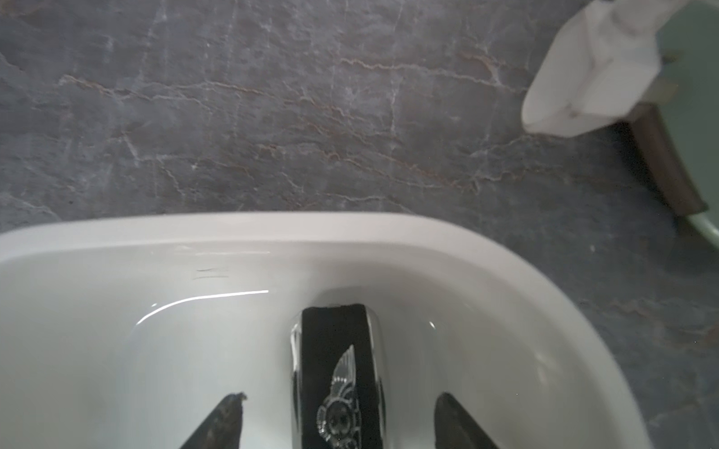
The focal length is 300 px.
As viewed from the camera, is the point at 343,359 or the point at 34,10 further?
the point at 34,10

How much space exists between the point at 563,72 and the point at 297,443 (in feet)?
0.453

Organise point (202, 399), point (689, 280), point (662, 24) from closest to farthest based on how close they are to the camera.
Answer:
point (662, 24) < point (202, 399) < point (689, 280)

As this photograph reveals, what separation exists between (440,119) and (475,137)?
0.017 meters

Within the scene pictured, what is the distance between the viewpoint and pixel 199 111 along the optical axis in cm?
13.1

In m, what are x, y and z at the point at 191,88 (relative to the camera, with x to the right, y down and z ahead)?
(-0.076, -0.057, 0.132)

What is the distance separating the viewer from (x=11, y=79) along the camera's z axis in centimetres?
12.8

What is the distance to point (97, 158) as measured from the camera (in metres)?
0.126

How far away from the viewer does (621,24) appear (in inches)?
3.27

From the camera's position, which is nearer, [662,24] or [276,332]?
[662,24]

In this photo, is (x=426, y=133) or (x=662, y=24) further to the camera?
(x=426, y=133)

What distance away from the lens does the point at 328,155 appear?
131mm

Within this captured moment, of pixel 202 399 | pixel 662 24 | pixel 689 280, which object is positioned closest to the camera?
pixel 662 24

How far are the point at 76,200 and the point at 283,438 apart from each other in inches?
5.01

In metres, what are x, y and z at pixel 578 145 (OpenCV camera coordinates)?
(0.093, -0.031, 0.137)

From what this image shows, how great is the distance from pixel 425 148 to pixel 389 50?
0.045 metres

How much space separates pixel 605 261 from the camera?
0.131m

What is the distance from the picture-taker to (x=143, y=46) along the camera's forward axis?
0.134m

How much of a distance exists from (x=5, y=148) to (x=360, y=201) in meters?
0.160

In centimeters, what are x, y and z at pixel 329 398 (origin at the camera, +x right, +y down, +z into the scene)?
(-1.0, 5.4, 9.9)

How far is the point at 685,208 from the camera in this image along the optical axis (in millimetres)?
115

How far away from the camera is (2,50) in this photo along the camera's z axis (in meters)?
0.130

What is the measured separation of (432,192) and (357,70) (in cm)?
6.1
